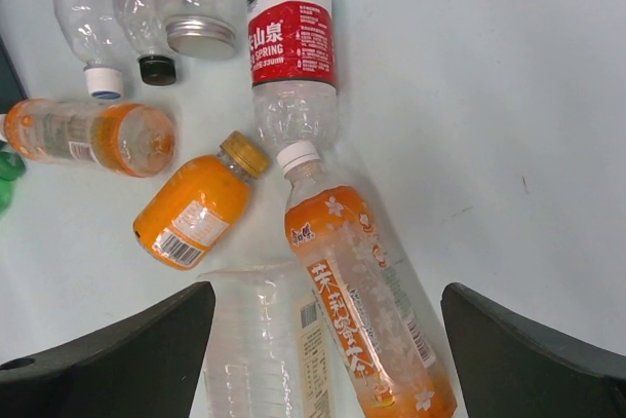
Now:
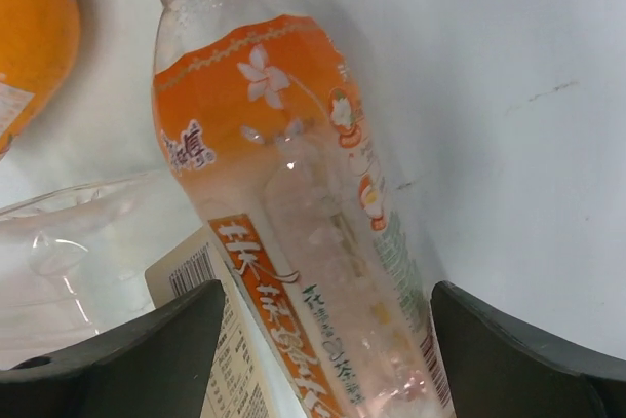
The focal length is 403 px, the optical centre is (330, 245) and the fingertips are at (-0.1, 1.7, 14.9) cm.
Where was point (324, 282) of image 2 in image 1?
[359, 288]
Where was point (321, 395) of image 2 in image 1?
[360, 354]
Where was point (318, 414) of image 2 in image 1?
[358, 371]
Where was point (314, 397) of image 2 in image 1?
[356, 359]
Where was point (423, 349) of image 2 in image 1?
[409, 327]
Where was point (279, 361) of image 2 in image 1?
[338, 344]
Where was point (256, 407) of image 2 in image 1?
[324, 402]
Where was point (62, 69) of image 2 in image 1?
[241, 213]
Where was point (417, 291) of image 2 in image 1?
[405, 301]
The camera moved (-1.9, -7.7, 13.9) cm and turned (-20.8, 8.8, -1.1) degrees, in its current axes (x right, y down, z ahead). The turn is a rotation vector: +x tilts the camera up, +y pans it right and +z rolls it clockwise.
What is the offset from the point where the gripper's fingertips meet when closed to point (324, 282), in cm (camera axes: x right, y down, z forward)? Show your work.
In image 1: (359, 288)
Lens distortion: small
Without the rotation = (359, 288) rotated by (20.8, -8.8, 1.1) degrees = (297, 139)
Disparity in y = 139 − 282 = -143 px
Pixels from centre = 139 − 245 = -106 px
Depth = (focal length × move down − pixels from centre × move ahead) / disparity = (403 × (-7.7) − (-106) × 13.9) / (-143) = (-3103.1 − (-1473.4)) / (-143) = -1629.7 / (-143) = 11.4 cm
Right of the camera = (x − centre x) × depth / focal length = (324 − 330) × 11.4 / 403 = -0.2 cm
Down from the camera = (y − centre y) × depth / focal length = (282 − 245) × 11.4 / 403 = 1.0 cm
From the fingertips = (right, down, depth) − fingertips = (-0.2, 1.0, 11.4) − (-0.1, 1.7, 14.9) = (-0.1, -0.7, -3.5) cm
If I closed now, would that point be between the fingertips? no
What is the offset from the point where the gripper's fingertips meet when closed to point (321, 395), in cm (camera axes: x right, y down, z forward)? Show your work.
In image 1: (360, 354)
Lens distortion: small
Without the rotation = (360, 354) rotated by (20.8, -8.8, 1.1) degrees = (297, 205)
Disparity in y = 205 − 395 = -190 px
Pixels from centre = 205 − 245 = -40 px
Depth = (focal length × move down − pixels from centre × move ahead) / disparity = (403 × (-7.7) − (-40) × 13.9) / (-190) = (-3103.1 − (-556)) / (-190) = -2547.1 / (-190) = 13.4 cm
Right of the camera = (x − centre x) × depth / focal length = (321 − 330) × 13.4 / 403 = -0.3 cm
Down from the camera = (y − centre y) × depth / focal length = (395 − 245) × 13.4 / 403 = 5.0 cm
From the fingertips = (right, down, depth) − fingertips = (-0.3, 5.0, 13.4) − (-0.1, 1.7, 14.9) = (-0.2, 3.3, -1.5) cm
If I closed now, would that point be between the fingertips? maybe
